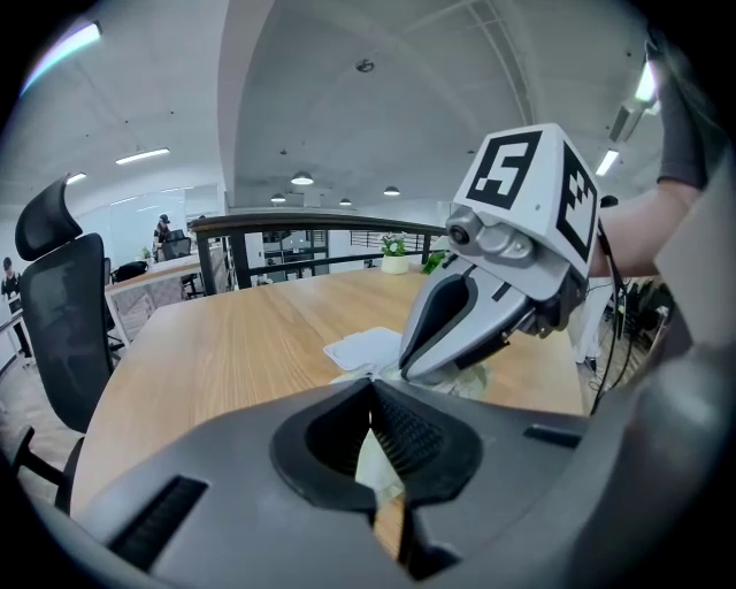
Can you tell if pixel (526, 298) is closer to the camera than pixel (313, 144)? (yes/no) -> yes
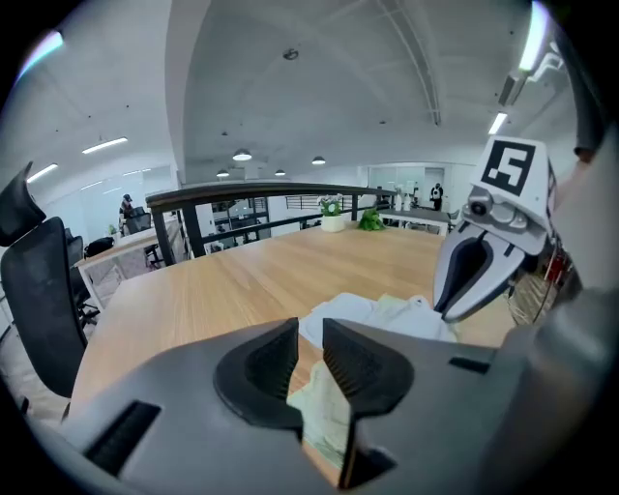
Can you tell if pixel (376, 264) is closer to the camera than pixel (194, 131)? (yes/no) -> yes
